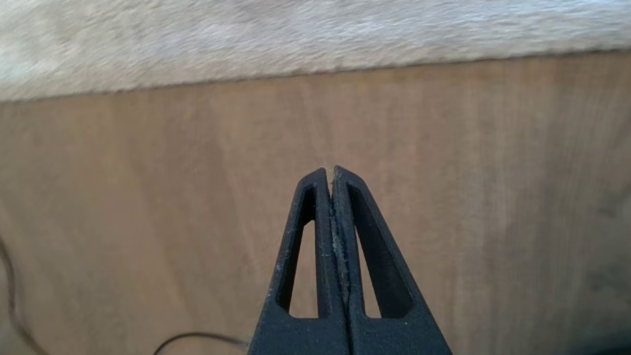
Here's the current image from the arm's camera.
Camera distance of the spot at (7, 89) (inches)?
=> 22.1
What's the distance to the spot at (71, 125) from the camera position (inches)?
=> 22.2
the depth at the spot at (104, 325) (inches)?
=> 29.4
How far into the scene is the spot at (626, 92), counting from the camera (inches)?
=> 15.7
